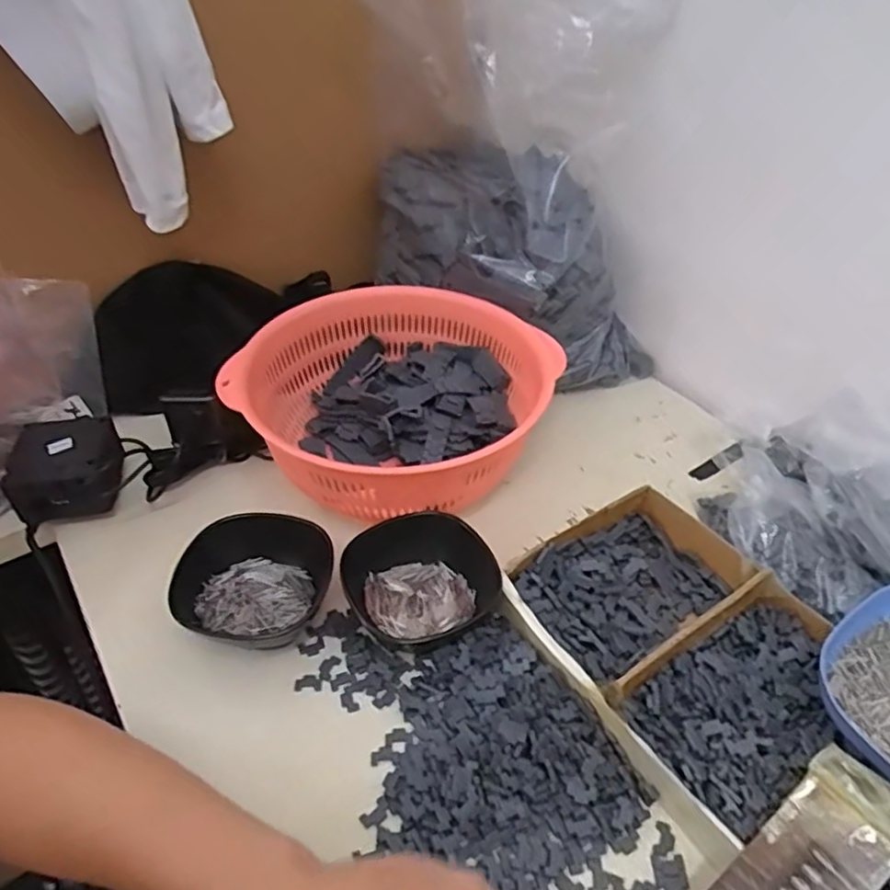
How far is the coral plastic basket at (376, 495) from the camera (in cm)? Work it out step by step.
Endpoints: (216, 374), (564, 371)
True span ≈ 31.2 cm
Span in pixels = √((564 − 216)² + (374 − 371)²) = 348 px
Focal length ≈ 660 px
Depth = focal length × true span / span in pixels = 660 × 31.2 / 348 = 59.2 cm
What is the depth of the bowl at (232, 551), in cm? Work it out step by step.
Endpoints: (170, 581), (330, 580)
True span ≈ 12.1 cm
Span in pixels = √((330 − 170)² + (581 − 580)²) = 160 px
Depth = focal length × true span / span in pixels = 660 × 12.1 / 160 = 49.9 cm
